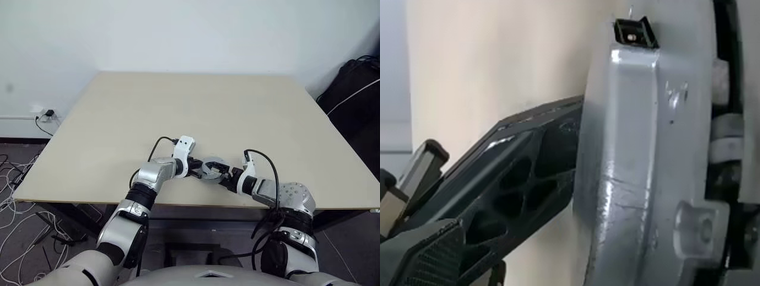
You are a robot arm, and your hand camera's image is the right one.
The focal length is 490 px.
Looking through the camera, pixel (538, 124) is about 5 in away.
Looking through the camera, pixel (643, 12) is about 4 in away.
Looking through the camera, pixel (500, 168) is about 5 in away.
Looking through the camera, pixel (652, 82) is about 3 in away.
